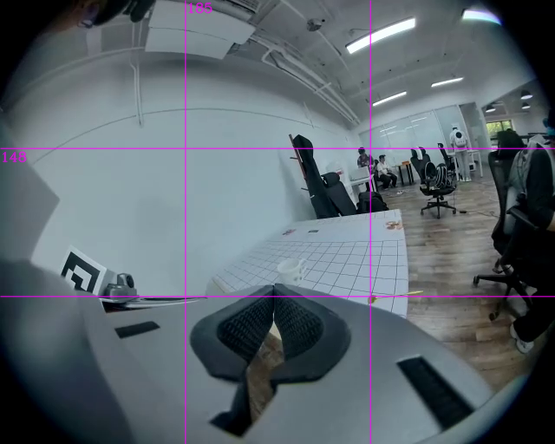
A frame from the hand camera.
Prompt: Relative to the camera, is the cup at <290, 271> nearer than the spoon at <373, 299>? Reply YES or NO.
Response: NO

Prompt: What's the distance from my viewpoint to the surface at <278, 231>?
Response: roughly 1.32 m

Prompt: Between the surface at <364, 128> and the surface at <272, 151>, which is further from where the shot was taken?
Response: the surface at <364, 128>

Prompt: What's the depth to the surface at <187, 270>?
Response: roughly 0.77 m

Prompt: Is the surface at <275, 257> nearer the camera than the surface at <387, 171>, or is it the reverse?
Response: the surface at <275, 257>

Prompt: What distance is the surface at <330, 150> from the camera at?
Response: roughly 2.60 m

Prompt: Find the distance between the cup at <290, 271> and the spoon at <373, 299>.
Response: roughly 0.29 m

